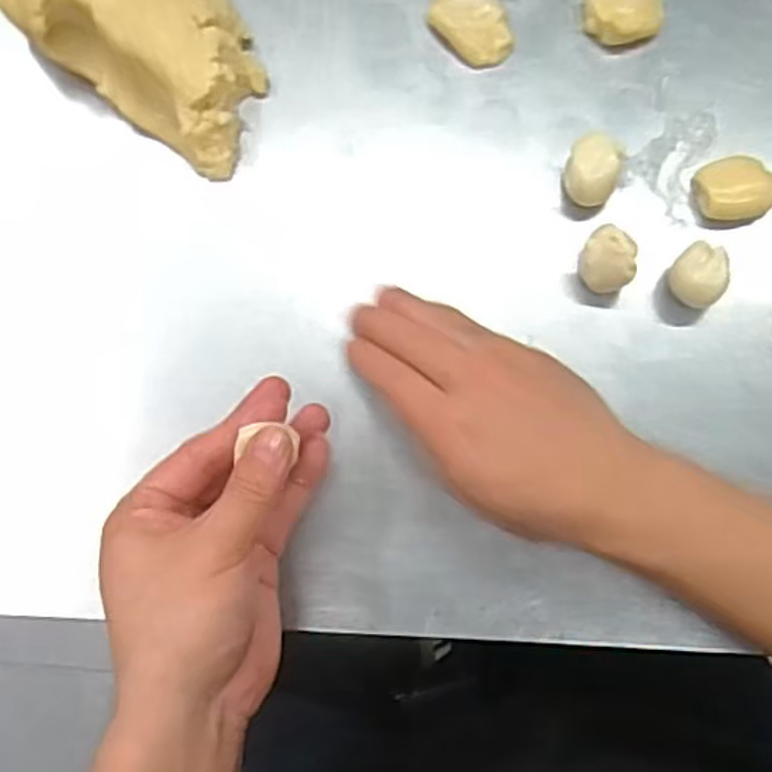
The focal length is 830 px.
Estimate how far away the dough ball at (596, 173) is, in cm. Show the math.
Opposite edges: (591, 134), (591, 212)
Actual size: about 4.4 cm
Apparent size = 212 - 134 = 78 px
Depth = focal length * actual size / apparent size = 830 * 4.4 / 78 = 46.8 cm
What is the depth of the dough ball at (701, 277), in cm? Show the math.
Opposite edges: (700, 240), (700, 312)
Actual size: about 4.0 cm
Apparent size = 312 - 240 = 72 px
Depth = focal length * actual size / apparent size = 830 * 4.0 / 72 = 46.1 cm
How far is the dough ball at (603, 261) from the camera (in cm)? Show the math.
Opposite edges: (607, 224), (607, 298)
Actual size: about 4.1 cm
Apparent size = 298 - 224 = 74 px
Depth = focal length * actual size / apparent size = 830 * 4.1 / 74 = 46.0 cm
